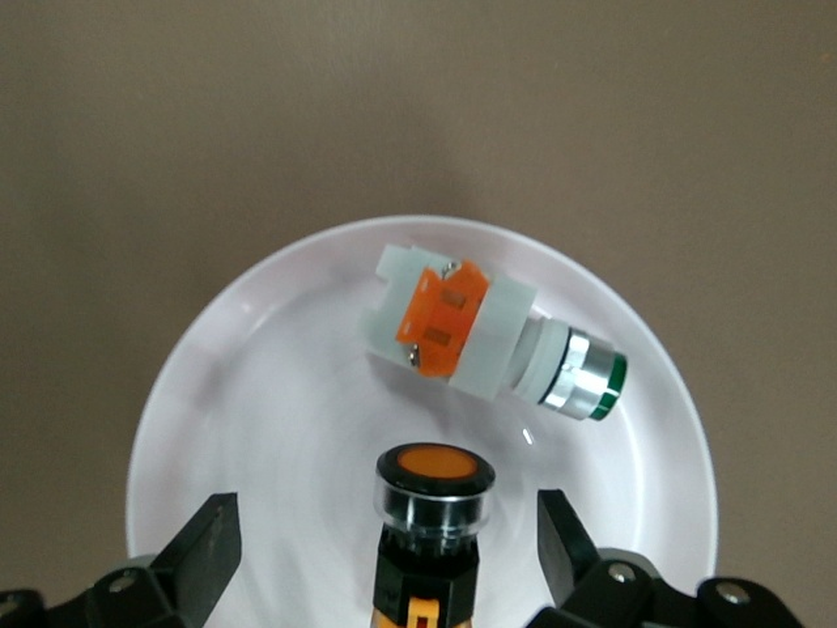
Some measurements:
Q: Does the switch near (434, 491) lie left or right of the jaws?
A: right
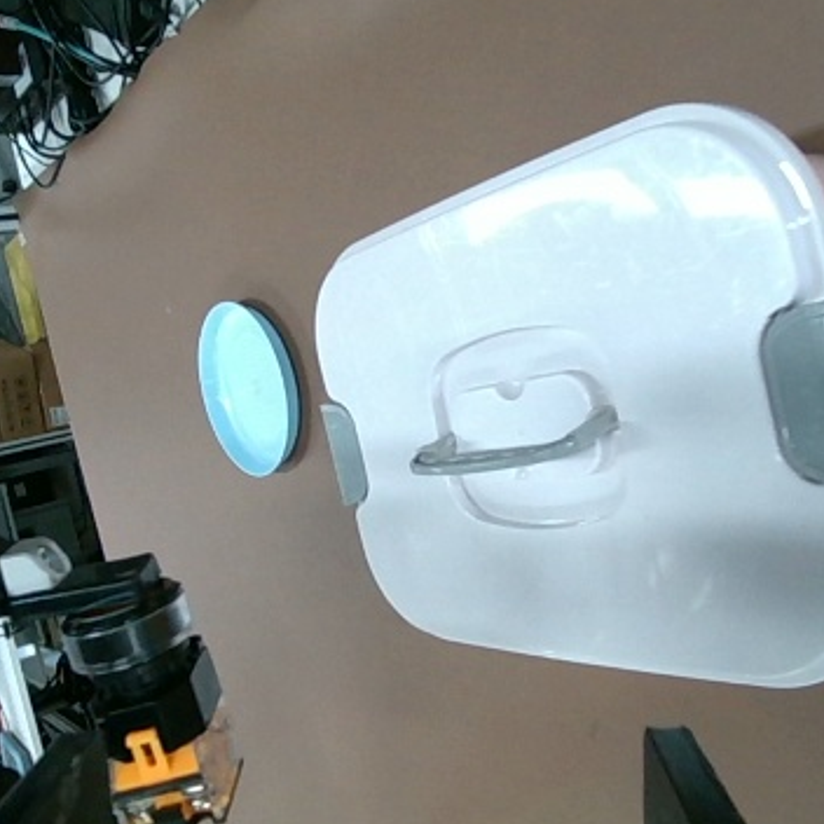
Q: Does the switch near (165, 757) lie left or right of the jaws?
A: left
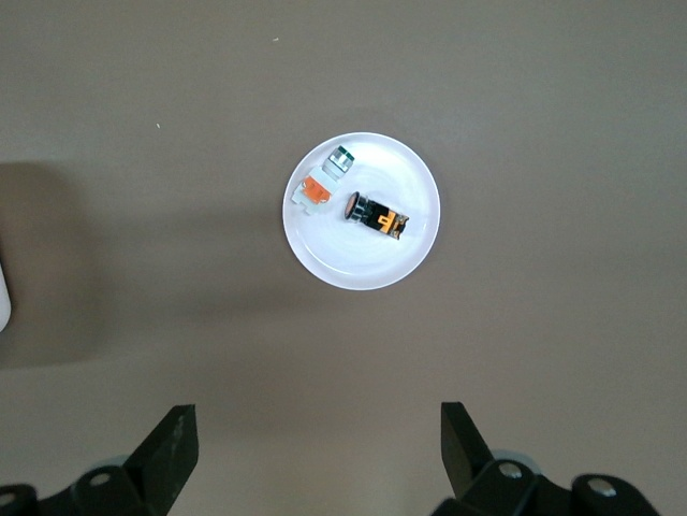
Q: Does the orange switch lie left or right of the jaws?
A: right
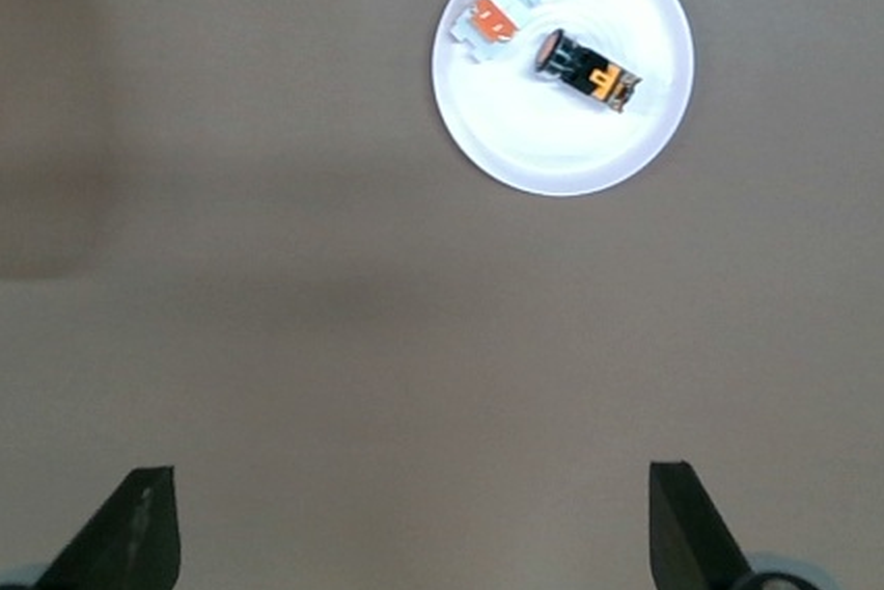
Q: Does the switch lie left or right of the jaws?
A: right
